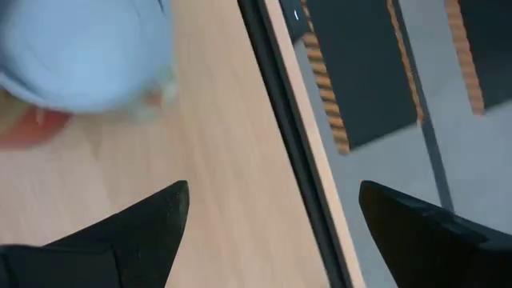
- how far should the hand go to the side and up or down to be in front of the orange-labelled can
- left: 15.0 cm and up: 1.2 cm
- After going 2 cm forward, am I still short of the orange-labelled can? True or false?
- true
